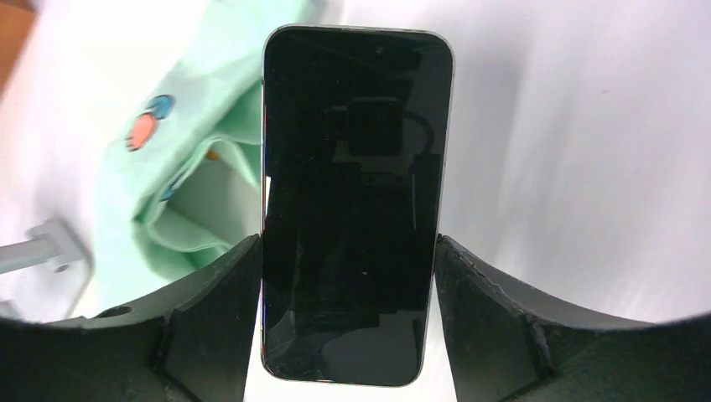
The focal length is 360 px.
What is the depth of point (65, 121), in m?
0.30
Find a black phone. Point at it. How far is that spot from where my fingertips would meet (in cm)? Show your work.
Where the fingertips would meet: pixel (349, 243), depth ≈ 15.0 cm
Black phone: pixel (348, 167), depth ≈ 13.3 cm
Forward = object depth - fingertip depth = 13.3 - 15.0 = -1.7 cm
Right of the fingertips ≈ 0.0 cm
Down from the fingertips ≈ -2.9 cm
Straight-line distance = √(forward² + right² + down²) = √((-1.7)² + 0.0² + (-2.9)²) = 3.4 cm
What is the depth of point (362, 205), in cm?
13.5
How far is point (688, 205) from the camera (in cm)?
15.0
